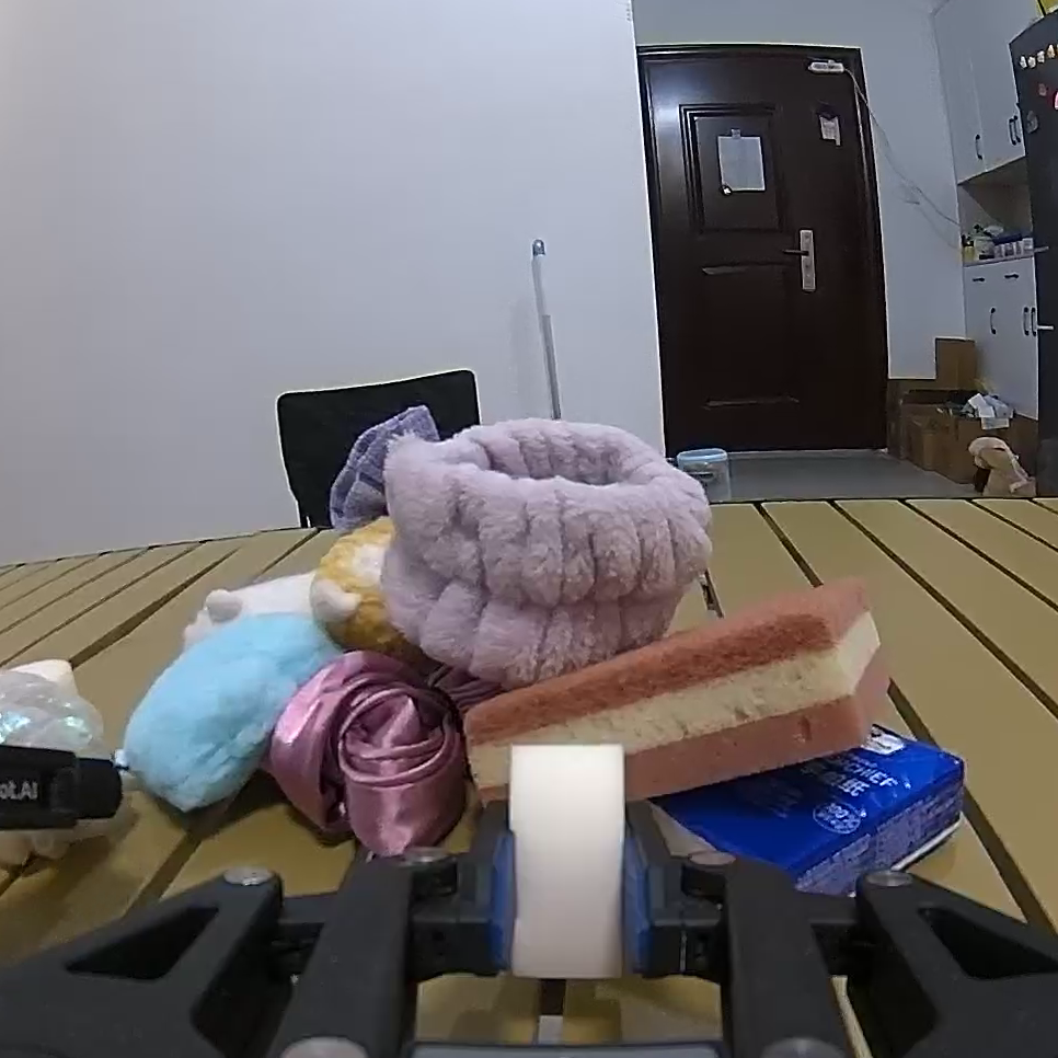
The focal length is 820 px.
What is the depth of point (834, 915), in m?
0.09
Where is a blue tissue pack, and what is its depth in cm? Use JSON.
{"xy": [829, 820], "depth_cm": 17.7}
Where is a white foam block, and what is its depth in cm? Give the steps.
Pixel: (567, 790)
Edges: (566, 746), (566, 978)
Size in pixels = 978 − 746 = 232 px
Physical size ≈ 3.7 cm
Depth = focal length × physical size ÷ size in pixels = 820 × 3.7 ÷ 232 = 13.1 cm
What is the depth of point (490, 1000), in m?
0.16
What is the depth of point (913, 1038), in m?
0.06
